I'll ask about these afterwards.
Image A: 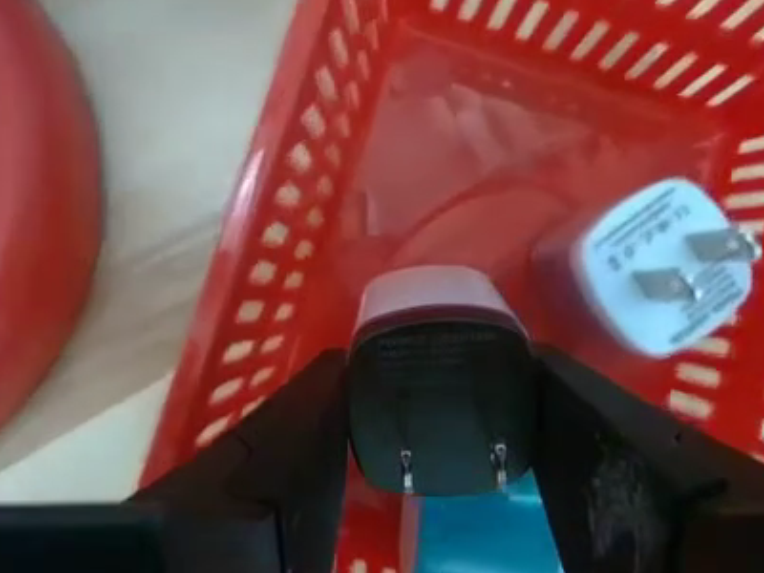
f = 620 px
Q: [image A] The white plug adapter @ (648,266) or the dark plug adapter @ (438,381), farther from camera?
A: Probably the white plug adapter.
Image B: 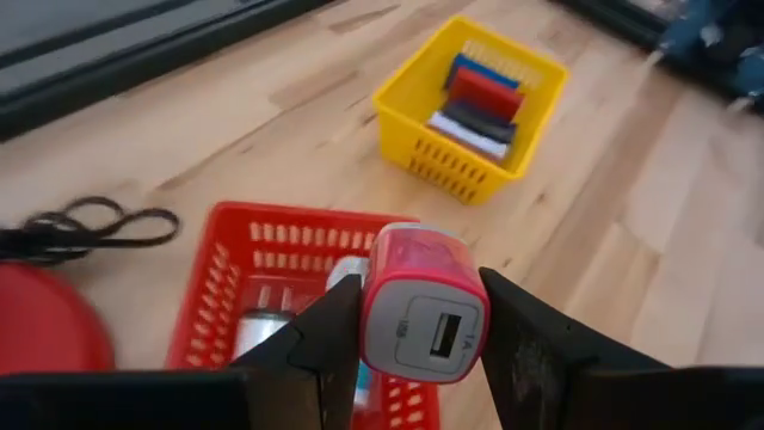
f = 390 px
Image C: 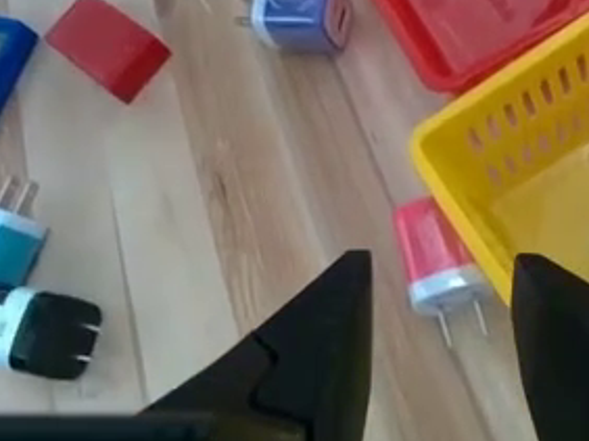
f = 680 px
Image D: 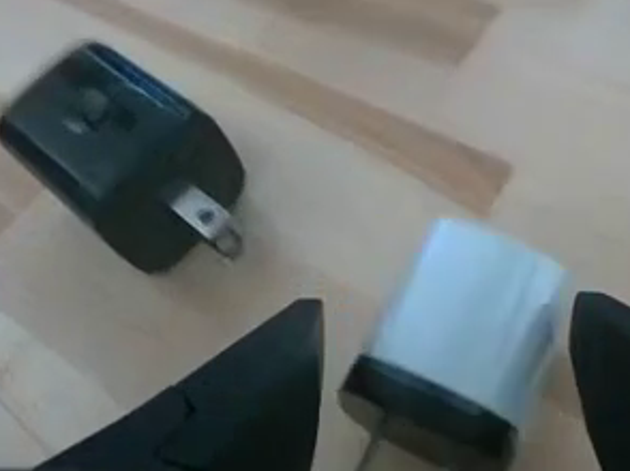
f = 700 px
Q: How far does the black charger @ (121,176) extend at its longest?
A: Approximately 6 centimetres.
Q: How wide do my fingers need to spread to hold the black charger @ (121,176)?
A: Looks like 3 centimetres.
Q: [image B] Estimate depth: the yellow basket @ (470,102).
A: Its depth is about 34 centimetres.
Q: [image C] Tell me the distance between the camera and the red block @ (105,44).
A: Somewhere near 33 centimetres.
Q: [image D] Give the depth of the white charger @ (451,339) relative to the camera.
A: It's about 11 centimetres away.
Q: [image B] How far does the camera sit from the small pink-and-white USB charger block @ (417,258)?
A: I'd estimate 9 centimetres.
